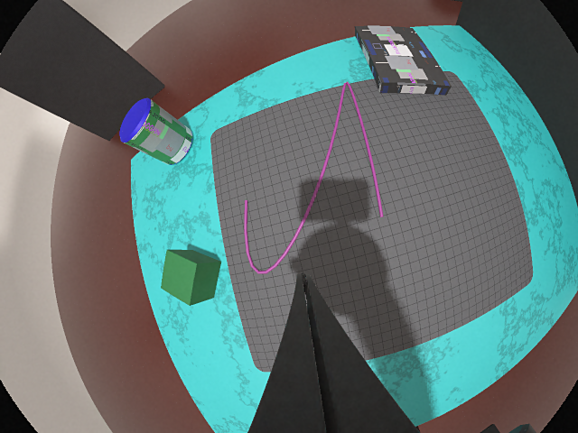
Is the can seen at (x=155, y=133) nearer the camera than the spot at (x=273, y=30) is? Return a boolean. True
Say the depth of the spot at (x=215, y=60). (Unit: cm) The spot at (x=215, y=60) is at a depth of 120.6 cm.
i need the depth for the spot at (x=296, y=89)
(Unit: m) Seen from the camera, the spot at (x=296, y=89) lies at a depth of 0.275 m.
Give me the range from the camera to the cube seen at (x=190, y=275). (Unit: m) The distance between the lens and the cube seen at (x=190, y=275) is 0.211 m.
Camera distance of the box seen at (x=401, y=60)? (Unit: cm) The camera is separated from the box seen at (x=401, y=60) by 21.5 cm.
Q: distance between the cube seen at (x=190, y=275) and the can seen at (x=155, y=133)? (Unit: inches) The straight-line distance between the cube seen at (x=190, y=275) and the can seen at (x=155, y=133) is 7.9 in.
